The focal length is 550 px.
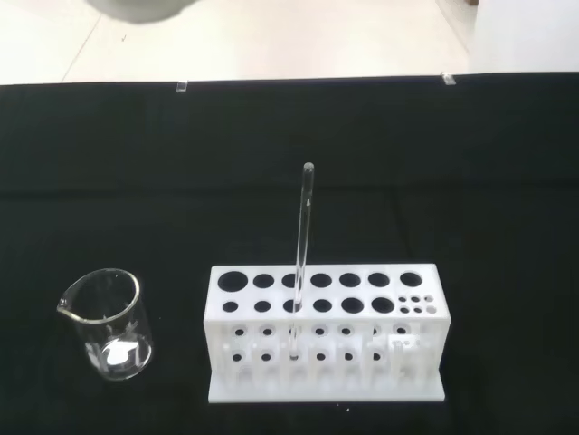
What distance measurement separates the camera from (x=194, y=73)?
220.6 cm

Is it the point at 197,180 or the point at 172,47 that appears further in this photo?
the point at 172,47

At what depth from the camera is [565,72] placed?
1.076m

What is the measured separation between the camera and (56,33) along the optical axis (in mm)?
2484

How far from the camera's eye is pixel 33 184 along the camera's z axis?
81.6cm

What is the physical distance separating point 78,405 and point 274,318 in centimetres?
21.5

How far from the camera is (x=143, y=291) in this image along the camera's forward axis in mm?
657

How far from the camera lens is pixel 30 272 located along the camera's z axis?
2.233 ft

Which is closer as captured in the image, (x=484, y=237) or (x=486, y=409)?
(x=486, y=409)

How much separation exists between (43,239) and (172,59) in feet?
5.674

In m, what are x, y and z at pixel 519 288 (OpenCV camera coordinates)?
(0.268, 0.083, 0.656)

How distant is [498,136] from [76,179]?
664mm

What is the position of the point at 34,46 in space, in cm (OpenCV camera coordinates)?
(-109.5, -73.1, 237.6)

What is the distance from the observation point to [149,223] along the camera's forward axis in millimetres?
748

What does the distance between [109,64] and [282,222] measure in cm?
179.3

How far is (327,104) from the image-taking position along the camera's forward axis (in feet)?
3.258

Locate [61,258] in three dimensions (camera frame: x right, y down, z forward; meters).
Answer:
(-0.288, 0.051, 0.698)

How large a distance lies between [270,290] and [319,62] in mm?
1890

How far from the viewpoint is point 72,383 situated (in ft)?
1.845

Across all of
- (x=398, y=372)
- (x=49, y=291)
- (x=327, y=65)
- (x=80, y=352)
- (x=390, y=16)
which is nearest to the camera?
(x=398, y=372)

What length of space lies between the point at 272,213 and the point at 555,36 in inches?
44.03

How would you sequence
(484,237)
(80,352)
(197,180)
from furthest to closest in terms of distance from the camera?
(197,180) > (484,237) > (80,352)

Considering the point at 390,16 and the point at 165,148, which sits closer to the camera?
the point at 165,148
